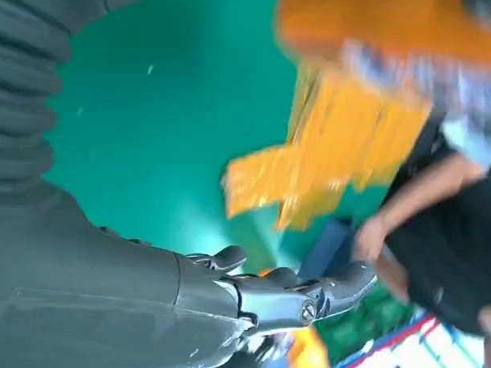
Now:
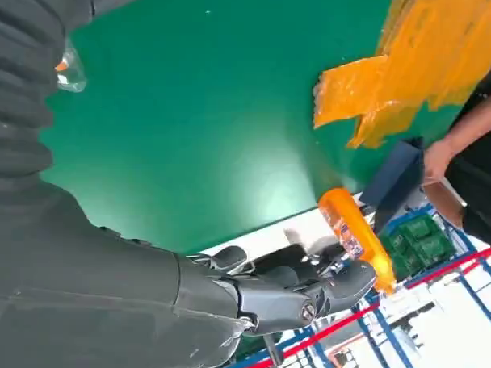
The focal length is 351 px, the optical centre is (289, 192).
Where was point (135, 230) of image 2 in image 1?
hidden
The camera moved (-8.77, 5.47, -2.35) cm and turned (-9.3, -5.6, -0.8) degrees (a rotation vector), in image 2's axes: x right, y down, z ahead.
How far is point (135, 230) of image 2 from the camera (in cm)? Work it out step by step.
Same point in image 1: hidden, so can't triangulate
Estimated depth ≈ 64.7 cm
